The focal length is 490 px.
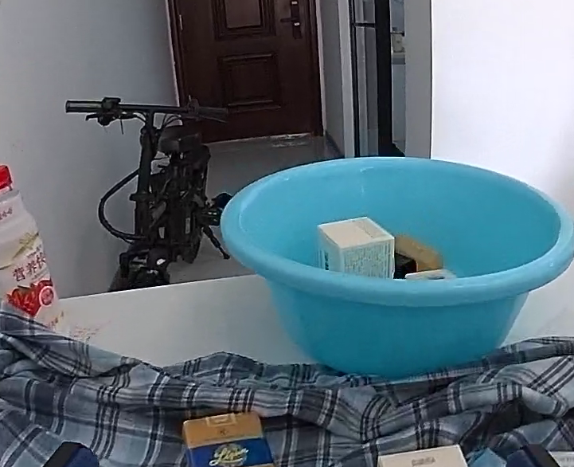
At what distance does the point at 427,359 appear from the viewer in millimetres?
334

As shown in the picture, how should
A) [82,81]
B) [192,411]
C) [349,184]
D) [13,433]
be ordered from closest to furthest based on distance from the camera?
[13,433]
[192,411]
[349,184]
[82,81]

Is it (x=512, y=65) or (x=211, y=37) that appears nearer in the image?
(x=512, y=65)

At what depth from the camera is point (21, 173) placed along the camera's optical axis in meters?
1.27

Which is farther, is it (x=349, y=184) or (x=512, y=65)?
(x=512, y=65)

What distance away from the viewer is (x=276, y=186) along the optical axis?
495 mm

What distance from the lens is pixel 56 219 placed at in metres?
1.50

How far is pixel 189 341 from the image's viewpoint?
1.499 ft

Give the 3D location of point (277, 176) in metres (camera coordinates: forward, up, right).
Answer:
(0.506, 0.059, -0.010)

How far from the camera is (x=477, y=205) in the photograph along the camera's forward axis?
0.50 metres

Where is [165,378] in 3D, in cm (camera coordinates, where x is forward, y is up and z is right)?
(34.1, -10.4, -9.0)

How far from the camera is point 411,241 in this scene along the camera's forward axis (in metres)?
0.52

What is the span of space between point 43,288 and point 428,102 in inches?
56.38

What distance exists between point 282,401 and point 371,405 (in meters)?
0.06

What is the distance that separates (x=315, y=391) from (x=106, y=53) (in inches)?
87.61

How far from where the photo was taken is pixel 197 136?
1.82 metres

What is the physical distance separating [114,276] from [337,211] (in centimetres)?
174.0

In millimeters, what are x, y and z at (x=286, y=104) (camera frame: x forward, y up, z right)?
(4165, 1123, -11)

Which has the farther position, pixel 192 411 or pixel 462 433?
pixel 192 411

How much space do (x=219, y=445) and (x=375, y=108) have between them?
2.57 meters

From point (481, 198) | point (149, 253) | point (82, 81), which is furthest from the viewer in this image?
point (82, 81)

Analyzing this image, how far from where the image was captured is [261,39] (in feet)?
12.85

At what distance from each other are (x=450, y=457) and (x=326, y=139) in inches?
159.21
